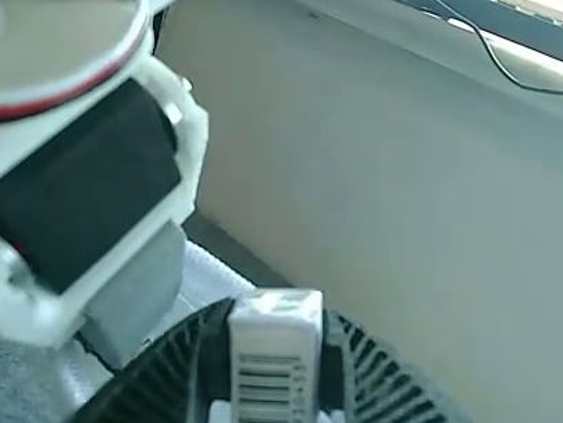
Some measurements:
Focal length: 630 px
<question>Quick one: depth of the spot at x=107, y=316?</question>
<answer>about 11.7 cm</answer>
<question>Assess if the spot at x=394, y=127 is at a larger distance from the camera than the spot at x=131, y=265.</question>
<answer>yep</answer>
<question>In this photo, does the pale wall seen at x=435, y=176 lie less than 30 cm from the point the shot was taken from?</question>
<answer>nope</answer>
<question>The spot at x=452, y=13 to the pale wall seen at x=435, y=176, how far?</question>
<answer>about 12.5 cm</answer>
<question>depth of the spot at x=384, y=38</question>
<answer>about 49.2 cm</answer>
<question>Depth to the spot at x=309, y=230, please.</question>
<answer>about 58.2 cm</answer>
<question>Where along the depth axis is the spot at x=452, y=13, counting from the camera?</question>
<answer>about 43.3 cm</answer>
